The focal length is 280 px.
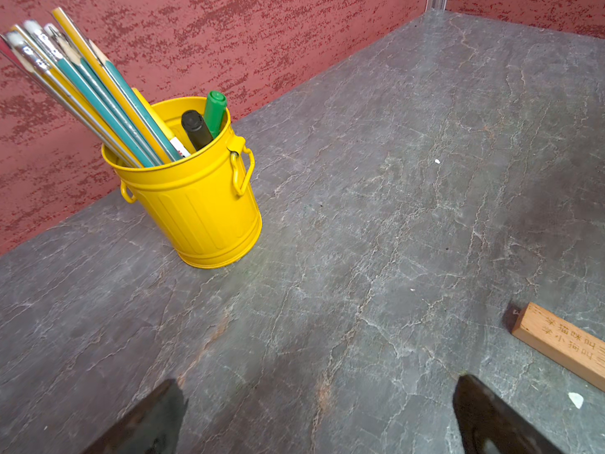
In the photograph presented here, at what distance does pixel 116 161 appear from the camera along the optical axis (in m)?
0.229

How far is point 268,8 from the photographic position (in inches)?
16.04

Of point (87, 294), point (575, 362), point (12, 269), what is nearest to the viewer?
point (575, 362)

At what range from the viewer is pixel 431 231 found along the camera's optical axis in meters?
0.270

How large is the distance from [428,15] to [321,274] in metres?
0.665

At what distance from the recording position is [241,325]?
0.238 m

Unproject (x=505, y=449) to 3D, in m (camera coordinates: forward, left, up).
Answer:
(0.067, -0.052, -0.053)

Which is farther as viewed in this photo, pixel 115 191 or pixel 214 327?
pixel 115 191

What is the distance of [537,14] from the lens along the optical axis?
0.539 m

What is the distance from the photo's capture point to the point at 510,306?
0.215 meters

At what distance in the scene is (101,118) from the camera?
0.649 feet

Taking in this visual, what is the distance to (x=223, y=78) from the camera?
1.357 feet

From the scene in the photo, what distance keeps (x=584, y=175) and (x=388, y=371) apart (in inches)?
11.94

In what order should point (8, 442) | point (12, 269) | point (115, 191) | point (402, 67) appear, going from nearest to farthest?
point (8, 442), point (12, 269), point (115, 191), point (402, 67)

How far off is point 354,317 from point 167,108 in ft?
0.762

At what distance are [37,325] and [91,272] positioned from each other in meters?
0.057

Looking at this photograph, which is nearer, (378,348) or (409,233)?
(378,348)

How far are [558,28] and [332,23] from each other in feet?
1.499

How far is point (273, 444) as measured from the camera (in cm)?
18.5

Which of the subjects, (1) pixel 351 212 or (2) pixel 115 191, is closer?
(1) pixel 351 212

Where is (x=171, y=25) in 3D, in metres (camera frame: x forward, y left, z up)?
(0.344, 0.153, 0.222)

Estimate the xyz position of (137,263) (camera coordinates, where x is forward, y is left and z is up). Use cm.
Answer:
(29.5, 16.6, -3.6)

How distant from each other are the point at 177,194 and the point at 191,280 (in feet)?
0.313
